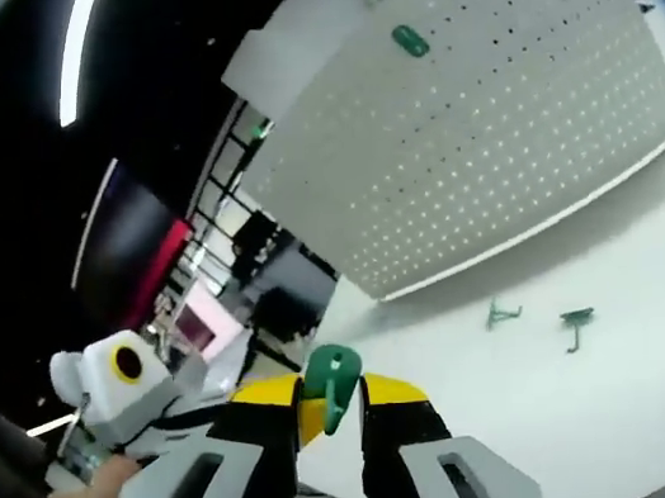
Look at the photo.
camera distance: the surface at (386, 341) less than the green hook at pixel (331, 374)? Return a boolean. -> false
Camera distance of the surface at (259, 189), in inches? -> Depth: 17.9 in.
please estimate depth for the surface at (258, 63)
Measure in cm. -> Roughly 230.8 cm from the viewpoint.
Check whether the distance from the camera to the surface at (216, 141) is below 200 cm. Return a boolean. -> false
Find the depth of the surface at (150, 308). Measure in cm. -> I'd say 71.0 cm.
